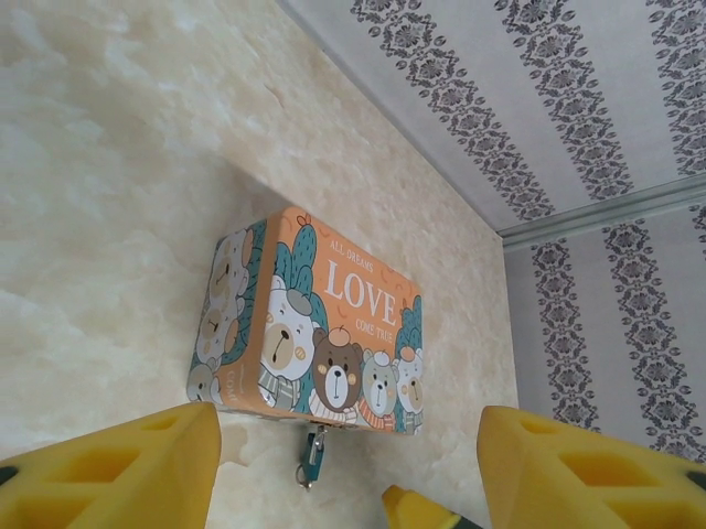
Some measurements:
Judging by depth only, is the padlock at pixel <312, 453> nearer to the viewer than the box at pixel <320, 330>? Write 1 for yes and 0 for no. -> 0
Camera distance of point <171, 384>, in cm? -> The camera is 26.9 cm from point <171, 384>.
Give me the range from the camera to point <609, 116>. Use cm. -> Its depth is about 62.6 cm.
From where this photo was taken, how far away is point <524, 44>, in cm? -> About 53.2 cm.
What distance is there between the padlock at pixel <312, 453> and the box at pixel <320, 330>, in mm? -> Roughly 113 mm in a straight line.
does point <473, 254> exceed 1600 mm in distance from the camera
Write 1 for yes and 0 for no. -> 0
